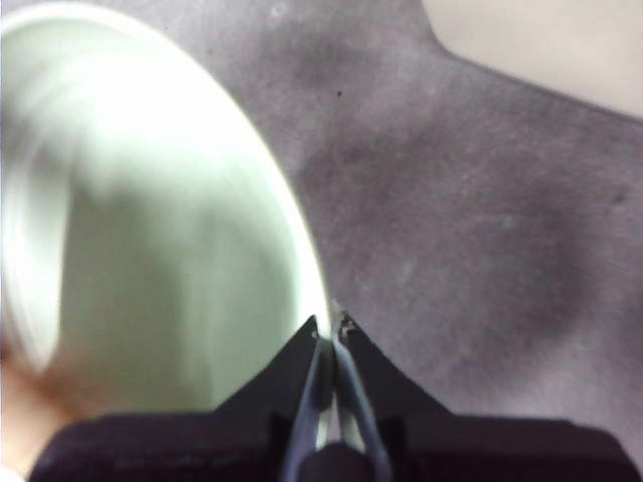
### The surface at (302, 354) from the surface at (206, 392), distance? No need to be exact.
91 mm

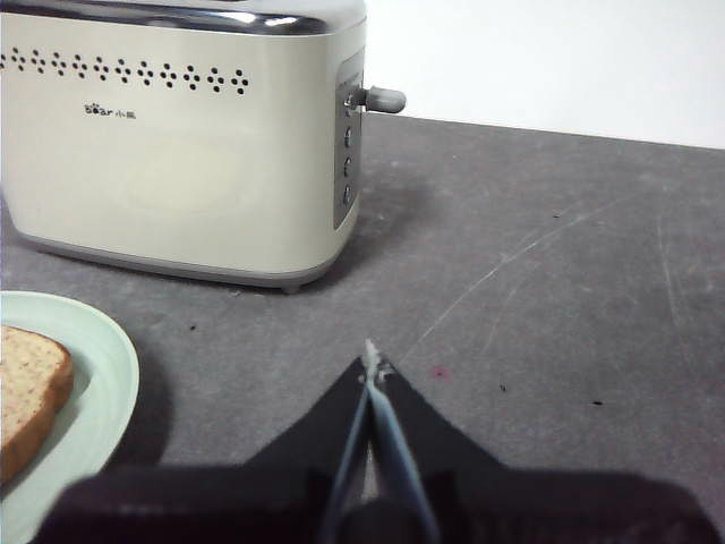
### The surface at (424, 238) from the surface at (238, 413), distance? No need to be exact.
231 mm

